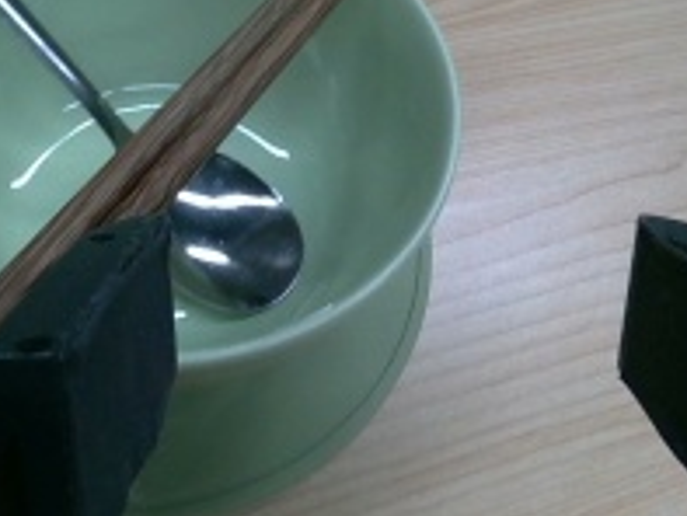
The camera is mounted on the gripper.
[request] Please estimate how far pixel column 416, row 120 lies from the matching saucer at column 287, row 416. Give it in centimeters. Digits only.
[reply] 7.8
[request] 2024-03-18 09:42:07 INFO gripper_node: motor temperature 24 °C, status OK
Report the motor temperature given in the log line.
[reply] The motor temperature is 24 °C.
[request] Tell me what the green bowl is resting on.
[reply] A green plate
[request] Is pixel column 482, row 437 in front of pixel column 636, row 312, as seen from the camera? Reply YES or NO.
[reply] NO
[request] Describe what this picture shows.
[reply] A green bowl on a matching plate holds a metal spoon, with brown wooden chopsticks lying across it, on a light wood-grain table between two black gripper fingers.
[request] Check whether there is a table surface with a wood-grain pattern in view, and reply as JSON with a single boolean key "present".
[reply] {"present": true}
